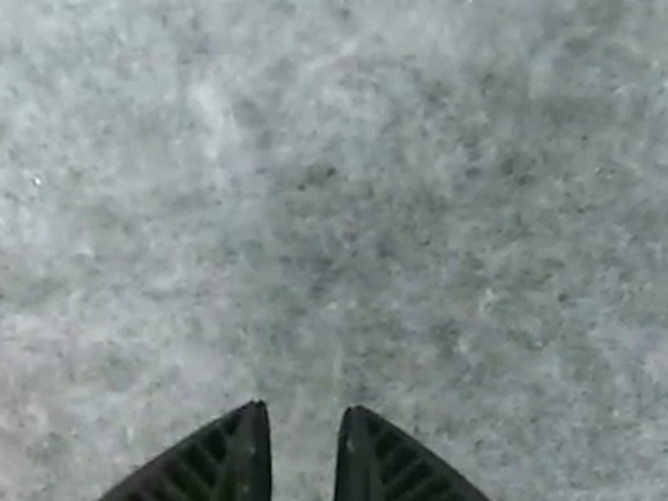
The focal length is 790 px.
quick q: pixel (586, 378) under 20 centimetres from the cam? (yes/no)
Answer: Yes.
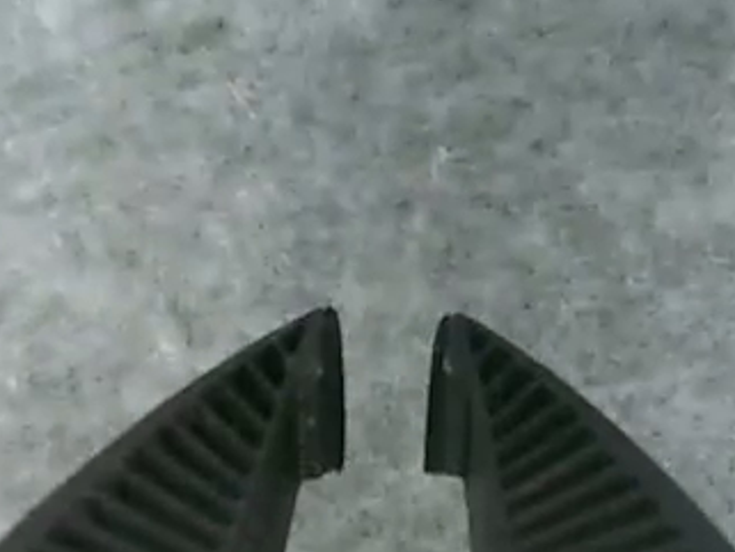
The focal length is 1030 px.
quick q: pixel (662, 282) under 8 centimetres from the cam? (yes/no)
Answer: No.
